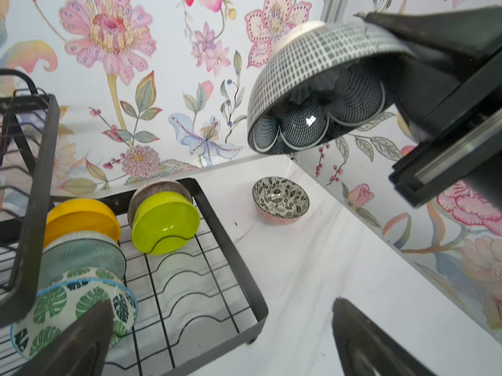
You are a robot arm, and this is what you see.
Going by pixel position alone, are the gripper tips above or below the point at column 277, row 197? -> Below.
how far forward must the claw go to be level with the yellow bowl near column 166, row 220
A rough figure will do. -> 28cm.
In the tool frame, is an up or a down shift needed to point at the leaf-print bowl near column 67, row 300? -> Down.
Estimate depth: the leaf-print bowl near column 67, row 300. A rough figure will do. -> 29cm.
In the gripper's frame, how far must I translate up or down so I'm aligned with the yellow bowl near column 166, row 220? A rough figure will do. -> Down by 15cm.
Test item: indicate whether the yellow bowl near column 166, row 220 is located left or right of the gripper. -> Left.
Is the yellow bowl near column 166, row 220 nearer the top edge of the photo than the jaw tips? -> Yes.
